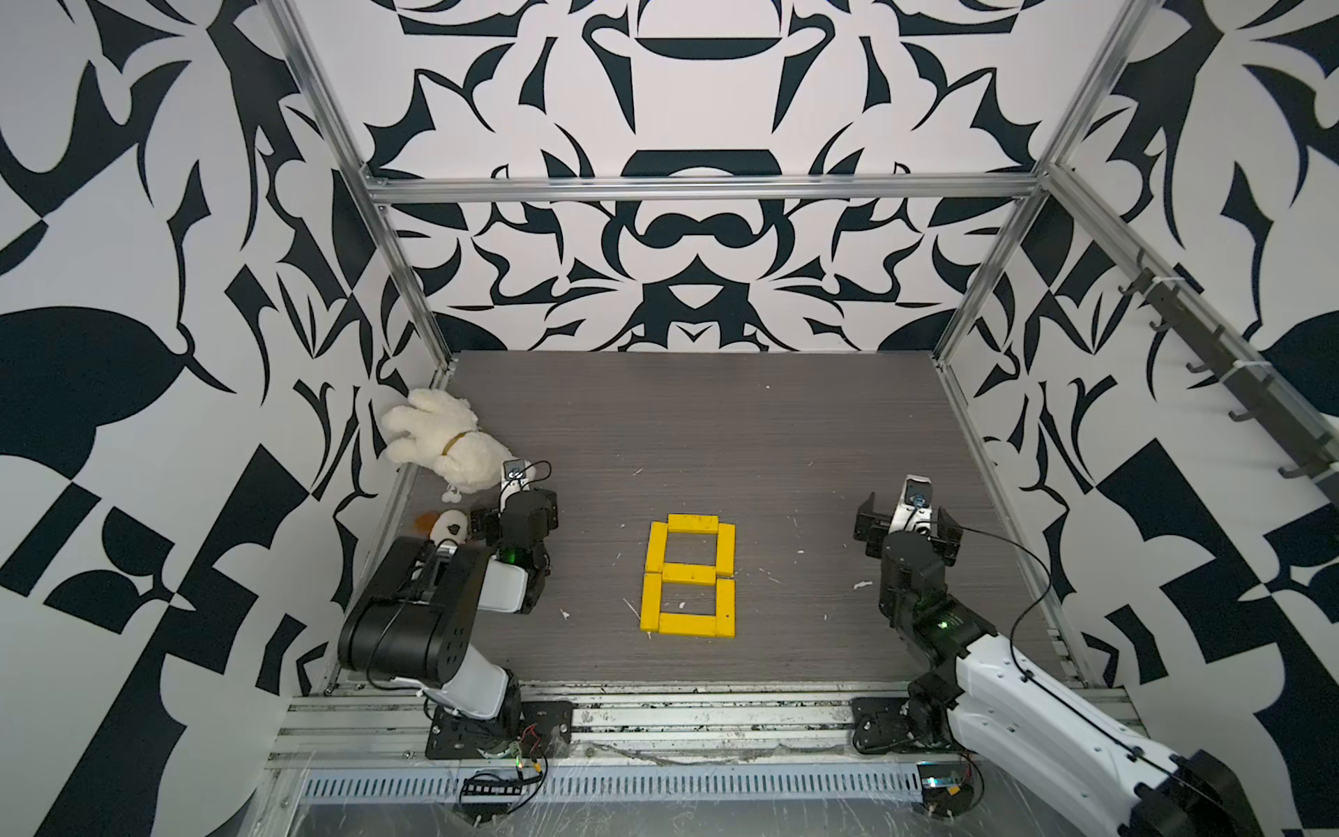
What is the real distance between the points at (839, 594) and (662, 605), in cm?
30.0
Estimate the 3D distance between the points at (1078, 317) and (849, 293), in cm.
40.8
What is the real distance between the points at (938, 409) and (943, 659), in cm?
71.0
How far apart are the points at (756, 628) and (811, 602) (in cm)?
10.6
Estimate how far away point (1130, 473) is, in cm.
78.4
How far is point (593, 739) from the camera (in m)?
0.75
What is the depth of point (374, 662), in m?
0.45
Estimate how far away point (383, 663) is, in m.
0.45
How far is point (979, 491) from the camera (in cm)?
102.9
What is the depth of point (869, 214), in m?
1.01
